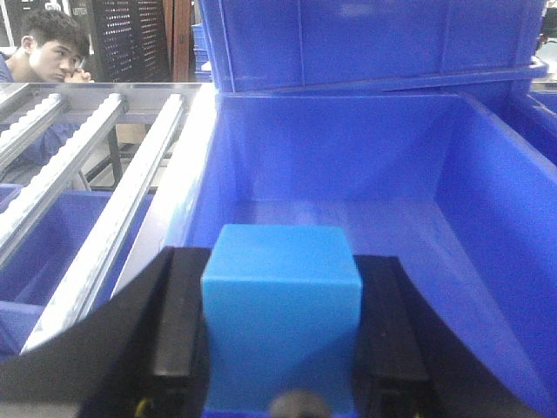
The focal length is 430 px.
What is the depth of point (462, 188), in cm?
56.4
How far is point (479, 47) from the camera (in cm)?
58.1
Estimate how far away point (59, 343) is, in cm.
7.4
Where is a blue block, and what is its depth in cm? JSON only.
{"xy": [280, 314], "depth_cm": 9.0}
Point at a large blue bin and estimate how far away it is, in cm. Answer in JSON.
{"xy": [487, 219], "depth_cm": 50.0}
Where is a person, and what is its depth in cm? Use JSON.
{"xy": [48, 52], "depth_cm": 138.5}
